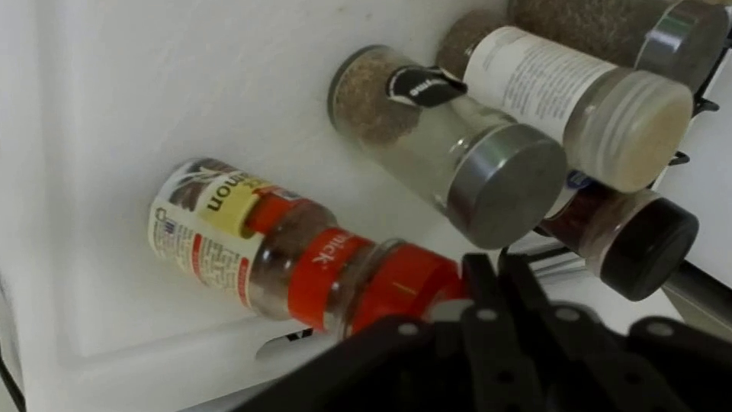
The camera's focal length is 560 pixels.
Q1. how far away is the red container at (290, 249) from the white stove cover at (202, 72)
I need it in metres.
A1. They're about 0.073 m apart.

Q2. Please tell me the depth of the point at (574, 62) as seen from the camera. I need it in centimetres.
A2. The point at (574, 62) sits about 22.0 cm away.

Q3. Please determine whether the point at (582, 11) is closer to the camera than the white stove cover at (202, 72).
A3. No.

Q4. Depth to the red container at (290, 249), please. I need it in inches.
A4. Roughly 7.2 in from the viewpoint.

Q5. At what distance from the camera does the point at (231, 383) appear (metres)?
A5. The point at (231, 383) sits about 0.303 m away.

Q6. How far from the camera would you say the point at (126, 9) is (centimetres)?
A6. Approximately 18.2 cm.

